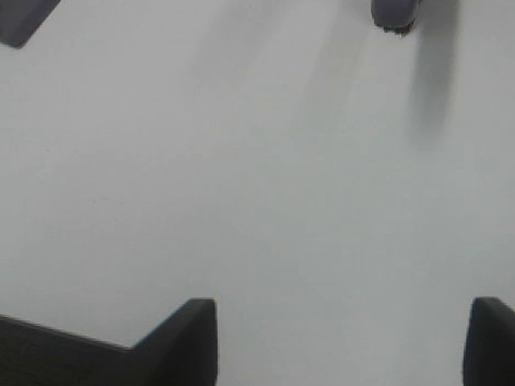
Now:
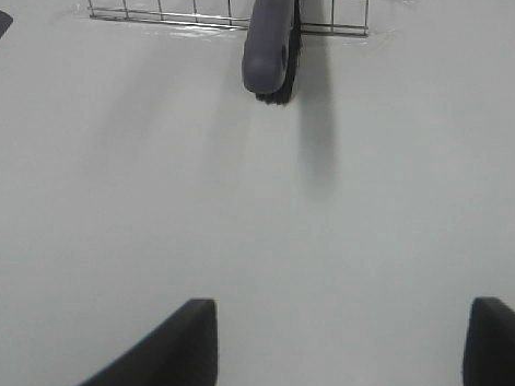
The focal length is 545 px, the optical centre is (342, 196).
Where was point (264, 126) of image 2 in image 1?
[377, 56]
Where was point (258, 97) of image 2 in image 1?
[378, 24]
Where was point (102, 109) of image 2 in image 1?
[216, 12]
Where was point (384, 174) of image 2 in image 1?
[500, 132]
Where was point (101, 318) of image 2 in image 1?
[190, 232]
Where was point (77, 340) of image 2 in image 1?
[165, 249]
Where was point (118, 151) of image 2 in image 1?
[226, 60]
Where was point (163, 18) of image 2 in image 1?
out of view
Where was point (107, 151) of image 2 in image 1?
[216, 59]
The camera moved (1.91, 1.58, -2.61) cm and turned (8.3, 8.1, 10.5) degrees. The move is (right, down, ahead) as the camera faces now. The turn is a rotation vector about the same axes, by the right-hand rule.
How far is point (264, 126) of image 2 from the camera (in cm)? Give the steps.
Match in image 1: (377, 56)
Lens distortion: small
Corrected for the turn = (377, 56) rotated by (-8.3, -8.1, -10.5) degrees = (282, 140)
Parallax in x = 282 - 264 = 18 px
Pixels from centre = 282 - 342 = -60 px
Depth = (focal length * move right - pixels from centre * move ahead) / parallax = (545 * 1.91 - (-60) * (-2.61)) / 18 = (1040.95 - 156.6) / 18 = 884.35 / 18 = 49.1 cm
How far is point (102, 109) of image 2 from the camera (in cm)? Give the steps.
Match in image 1: (216, 12)
Lens distortion: small
Corrected for the turn = (216, 12) rotated by (-8.3, -8.1, -10.5) degrees = (113, 123)
Parallax in y = 123 - 109 = 14 px
Pixels from centre = 123 - 196 = -73 px
Depth = (focal length * move down - pixels from centre * move ahead) / parallax = (545 * 1.58 - (-73) * (-2.61)) / 14 = (861.1 - 190.53) / 14 = 670.57 / 14 = 47.9 cm
